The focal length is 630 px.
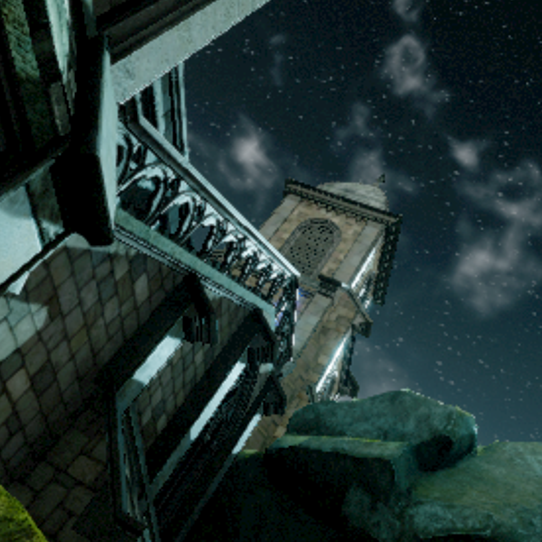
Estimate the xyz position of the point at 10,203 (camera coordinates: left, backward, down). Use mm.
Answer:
(1619, -3824, -429)

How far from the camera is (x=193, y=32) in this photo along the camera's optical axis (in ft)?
20.3

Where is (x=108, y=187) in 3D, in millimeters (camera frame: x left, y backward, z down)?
(1153, -4371, -600)

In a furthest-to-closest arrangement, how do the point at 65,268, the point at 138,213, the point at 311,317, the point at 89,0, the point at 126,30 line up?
the point at 311,317 > the point at 138,213 > the point at 65,268 > the point at 126,30 > the point at 89,0

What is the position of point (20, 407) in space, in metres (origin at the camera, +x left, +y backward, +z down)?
(3.04, -7.66, 1.62)

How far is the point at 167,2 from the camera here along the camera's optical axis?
593 centimetres

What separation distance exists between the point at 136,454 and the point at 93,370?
2076 mm

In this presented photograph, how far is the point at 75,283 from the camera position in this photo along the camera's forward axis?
7.73 metres

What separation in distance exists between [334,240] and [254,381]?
43.6ft

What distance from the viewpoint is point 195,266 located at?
10.2 m

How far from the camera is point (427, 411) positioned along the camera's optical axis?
13.2 metres

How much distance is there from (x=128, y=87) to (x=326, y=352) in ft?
61.2

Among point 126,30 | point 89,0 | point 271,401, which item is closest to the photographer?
point 89,0

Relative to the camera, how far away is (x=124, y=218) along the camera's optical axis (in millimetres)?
7814

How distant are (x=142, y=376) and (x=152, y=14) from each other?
17.8 ft

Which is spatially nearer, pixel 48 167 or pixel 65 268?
pixel 48 167

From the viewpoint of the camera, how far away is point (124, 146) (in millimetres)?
7462

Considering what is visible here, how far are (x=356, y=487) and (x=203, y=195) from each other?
6762mm

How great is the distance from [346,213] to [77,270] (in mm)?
22339

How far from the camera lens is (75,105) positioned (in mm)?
4363

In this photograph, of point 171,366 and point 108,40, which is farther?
point 171,366

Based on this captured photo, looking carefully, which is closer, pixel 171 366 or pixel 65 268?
pixel 65 268

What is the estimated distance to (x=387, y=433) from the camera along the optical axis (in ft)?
44.2
